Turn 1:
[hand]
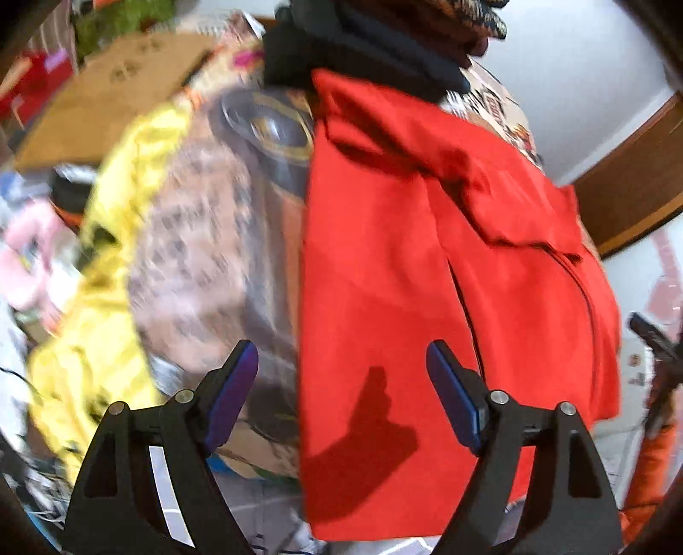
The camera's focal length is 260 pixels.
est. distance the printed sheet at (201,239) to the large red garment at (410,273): 151 mm.
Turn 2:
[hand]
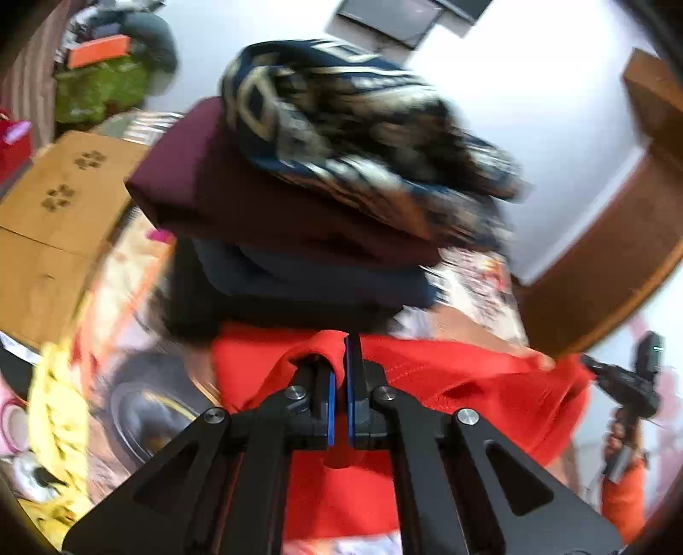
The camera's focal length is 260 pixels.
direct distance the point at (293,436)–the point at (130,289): 255 mm.
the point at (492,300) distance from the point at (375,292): 463 mm.
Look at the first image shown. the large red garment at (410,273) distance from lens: 188 mm.
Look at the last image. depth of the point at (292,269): 182 mm.
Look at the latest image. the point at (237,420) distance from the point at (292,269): 126 mm.
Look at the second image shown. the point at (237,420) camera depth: 66 mm.
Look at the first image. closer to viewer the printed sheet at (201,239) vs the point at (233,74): The printed sheet at (201,239).
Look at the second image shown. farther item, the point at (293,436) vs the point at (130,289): The point at (130,289).
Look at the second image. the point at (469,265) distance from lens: 586 mm.
